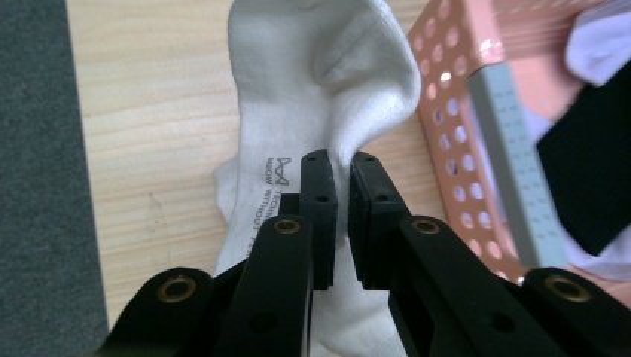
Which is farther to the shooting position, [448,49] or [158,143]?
[158,143]

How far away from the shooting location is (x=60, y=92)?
77.7 centimetres

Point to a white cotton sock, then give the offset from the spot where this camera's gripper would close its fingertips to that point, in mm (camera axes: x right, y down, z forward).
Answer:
(320, 82), offset (-8, -41, 18)

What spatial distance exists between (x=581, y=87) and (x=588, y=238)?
102mm

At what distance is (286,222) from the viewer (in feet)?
0.254

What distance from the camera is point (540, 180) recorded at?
117 mm

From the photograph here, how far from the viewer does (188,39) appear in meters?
0.193

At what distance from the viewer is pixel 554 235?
0.114m

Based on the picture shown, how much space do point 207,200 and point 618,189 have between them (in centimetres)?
25.2

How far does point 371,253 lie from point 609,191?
0.679ft

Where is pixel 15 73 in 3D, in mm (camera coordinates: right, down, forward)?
(-719, -252, 770)

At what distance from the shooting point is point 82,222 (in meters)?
0.744

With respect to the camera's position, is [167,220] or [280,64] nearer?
[280,64]

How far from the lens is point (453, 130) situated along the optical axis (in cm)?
17.1

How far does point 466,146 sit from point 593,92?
124 mm

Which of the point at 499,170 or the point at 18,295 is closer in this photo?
the point at 499,170

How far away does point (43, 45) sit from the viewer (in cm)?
78.9

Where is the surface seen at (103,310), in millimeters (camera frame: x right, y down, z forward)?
(-483, 299, 729)
